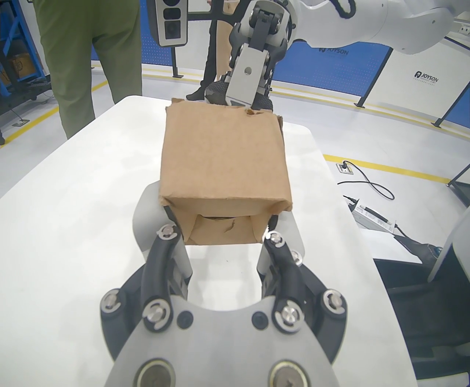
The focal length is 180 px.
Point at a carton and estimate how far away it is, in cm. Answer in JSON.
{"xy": [224, 161], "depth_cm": 10.0}
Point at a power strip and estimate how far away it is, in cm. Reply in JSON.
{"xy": [371, 217], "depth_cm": 104.6}
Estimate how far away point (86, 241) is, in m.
0.23
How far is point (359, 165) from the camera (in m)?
1.59
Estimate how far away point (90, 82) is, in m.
0.78
